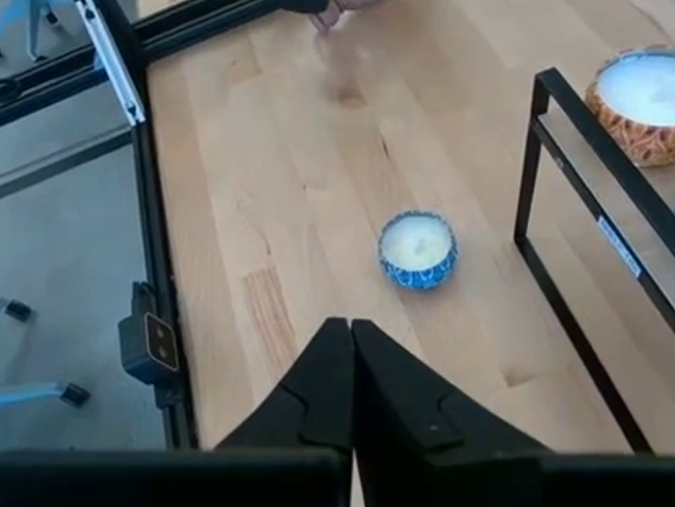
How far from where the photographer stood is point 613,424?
1.207ft

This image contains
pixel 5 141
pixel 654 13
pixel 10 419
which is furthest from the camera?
pixel 5 141

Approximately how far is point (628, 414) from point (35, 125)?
229.0cm

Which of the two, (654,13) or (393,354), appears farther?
(654,13)

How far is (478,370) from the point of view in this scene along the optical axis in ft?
1.323

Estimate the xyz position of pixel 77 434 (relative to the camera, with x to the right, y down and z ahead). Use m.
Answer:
(-0.677, 0.470, 1.336)

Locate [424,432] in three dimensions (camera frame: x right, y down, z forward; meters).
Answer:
(0.010, 0.021, 0.063)

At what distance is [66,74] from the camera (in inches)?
27.04

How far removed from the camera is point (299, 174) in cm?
53.4

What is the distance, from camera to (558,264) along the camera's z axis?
1.417ft

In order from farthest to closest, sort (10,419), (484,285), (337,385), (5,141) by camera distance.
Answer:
1. (5,141)
2. (10,419)
3. (484,285)
4. (337,385)

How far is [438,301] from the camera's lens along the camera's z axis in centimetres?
43.7

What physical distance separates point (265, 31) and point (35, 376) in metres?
1.269

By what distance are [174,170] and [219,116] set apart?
8.4 centimetres

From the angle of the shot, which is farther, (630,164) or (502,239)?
(502,239)

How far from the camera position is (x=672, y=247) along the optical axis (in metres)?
0.235

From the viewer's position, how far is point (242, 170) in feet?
1.814

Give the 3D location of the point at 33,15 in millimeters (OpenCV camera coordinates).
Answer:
(-1354, -1060, 2263)

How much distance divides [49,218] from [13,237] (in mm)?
141

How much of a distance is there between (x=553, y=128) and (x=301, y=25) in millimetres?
430

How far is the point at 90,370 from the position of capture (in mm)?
1424

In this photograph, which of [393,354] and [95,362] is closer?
[393,354]

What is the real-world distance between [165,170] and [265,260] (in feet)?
0.595
